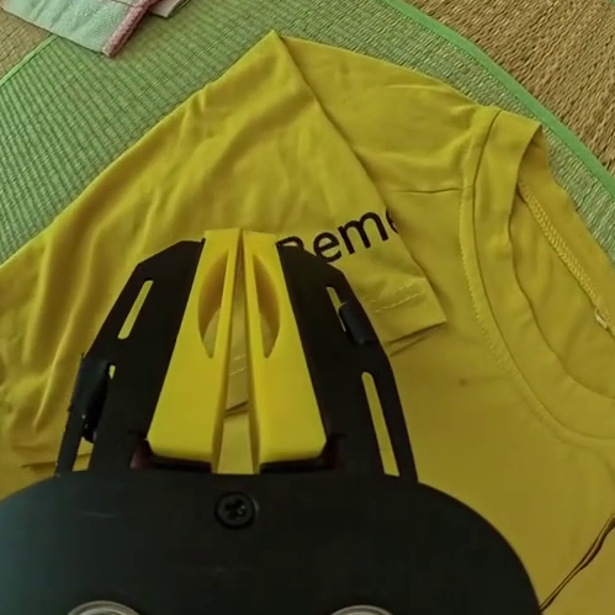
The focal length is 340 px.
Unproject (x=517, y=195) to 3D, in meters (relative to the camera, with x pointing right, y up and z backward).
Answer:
(0.178, 0.083, -0.253)

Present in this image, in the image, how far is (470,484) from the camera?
242mm

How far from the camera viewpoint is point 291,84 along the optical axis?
260 mm

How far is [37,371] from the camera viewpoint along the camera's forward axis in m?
0.23

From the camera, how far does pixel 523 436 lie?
24.3 cm

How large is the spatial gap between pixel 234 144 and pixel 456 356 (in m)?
0.24

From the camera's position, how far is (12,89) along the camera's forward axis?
0.28 meters

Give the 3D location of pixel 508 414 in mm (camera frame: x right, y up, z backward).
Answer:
(156, -86, -245)

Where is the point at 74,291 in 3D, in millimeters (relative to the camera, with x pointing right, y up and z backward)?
(-187, 7, -238)

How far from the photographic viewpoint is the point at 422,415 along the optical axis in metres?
0.24

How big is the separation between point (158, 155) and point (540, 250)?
33.0 centimetres

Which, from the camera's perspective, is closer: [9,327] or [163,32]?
[9,327]

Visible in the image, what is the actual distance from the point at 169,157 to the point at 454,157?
0.783 ft

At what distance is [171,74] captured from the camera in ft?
0.90

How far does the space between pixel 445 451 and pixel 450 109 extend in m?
0.28

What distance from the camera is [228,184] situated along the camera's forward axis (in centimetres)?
25.1

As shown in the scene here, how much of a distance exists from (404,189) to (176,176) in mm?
183

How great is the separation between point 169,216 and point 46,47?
36.5 cm

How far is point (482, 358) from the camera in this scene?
247 millimetres
